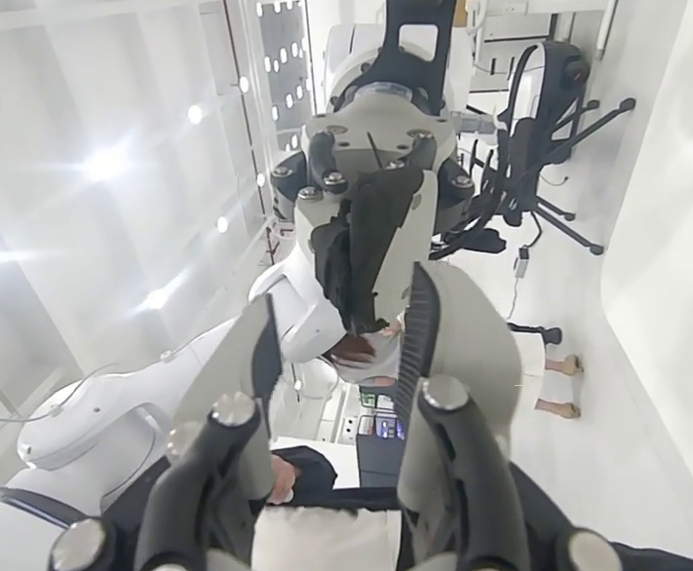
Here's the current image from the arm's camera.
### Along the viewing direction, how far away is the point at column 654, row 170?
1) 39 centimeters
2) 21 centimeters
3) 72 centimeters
1) 39 centimeters

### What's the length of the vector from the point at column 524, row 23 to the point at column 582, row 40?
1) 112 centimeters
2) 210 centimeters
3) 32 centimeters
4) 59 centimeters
4) 59 centimeters

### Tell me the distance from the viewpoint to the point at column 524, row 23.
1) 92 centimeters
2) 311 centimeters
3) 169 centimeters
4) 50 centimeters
2) 311 centimeters

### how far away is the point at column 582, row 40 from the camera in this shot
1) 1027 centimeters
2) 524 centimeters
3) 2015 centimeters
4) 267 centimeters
4) 267 centimeters

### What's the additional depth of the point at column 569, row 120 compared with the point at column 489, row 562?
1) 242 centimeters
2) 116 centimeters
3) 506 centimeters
1) 242 centimeters

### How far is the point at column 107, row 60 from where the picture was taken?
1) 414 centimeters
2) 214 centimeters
1) 414 centimeters

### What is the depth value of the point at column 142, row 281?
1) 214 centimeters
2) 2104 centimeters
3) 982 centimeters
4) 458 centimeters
4) 458 centimeters

